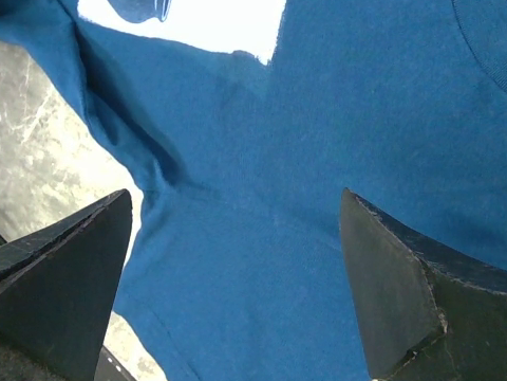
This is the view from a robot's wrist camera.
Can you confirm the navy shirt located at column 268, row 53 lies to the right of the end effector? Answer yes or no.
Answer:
Yes.
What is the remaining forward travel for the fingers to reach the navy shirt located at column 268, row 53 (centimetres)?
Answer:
12.3
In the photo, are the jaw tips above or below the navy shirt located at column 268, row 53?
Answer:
Below.
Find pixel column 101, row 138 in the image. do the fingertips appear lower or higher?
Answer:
Lower.
